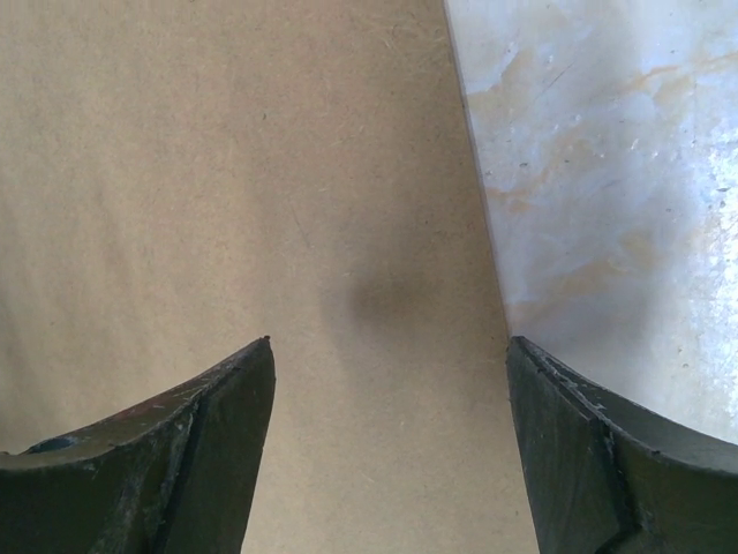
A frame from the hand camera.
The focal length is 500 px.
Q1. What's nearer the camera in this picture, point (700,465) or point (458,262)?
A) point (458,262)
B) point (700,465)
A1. B) point (700,465)

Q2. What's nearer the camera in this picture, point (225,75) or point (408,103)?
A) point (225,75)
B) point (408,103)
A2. B) point (408,103)

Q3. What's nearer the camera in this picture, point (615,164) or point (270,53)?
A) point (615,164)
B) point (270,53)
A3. A) point (615,164)

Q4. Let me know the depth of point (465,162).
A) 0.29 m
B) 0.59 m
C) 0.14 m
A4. C) 0.14 m

